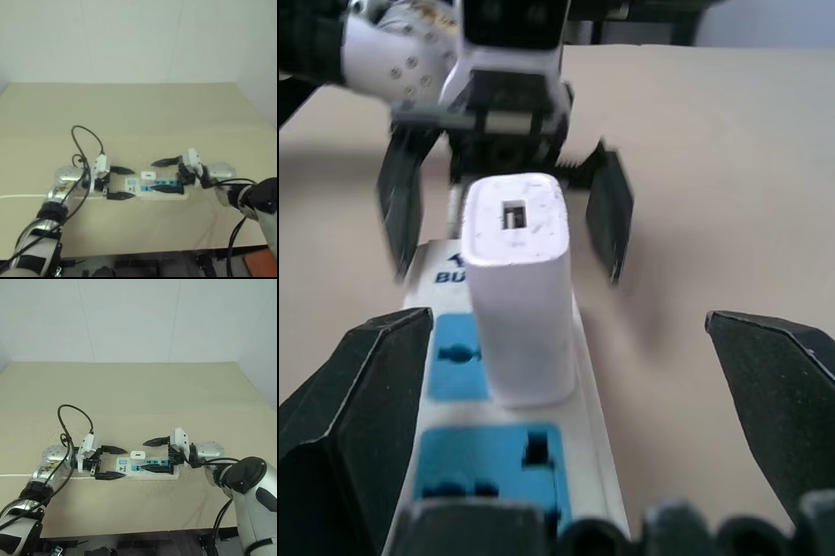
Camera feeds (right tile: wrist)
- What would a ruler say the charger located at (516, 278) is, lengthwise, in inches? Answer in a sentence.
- The longest visible dimension of the charger located at (516, 278) is 2.4 inches.
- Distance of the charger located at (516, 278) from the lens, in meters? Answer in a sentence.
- The distance between the lens and the charger located at (516, 278) is 0.100 meters.
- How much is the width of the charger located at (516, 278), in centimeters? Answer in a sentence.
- The physical width of the charger located at (516, 278) comes out to 2.3 centimeters.
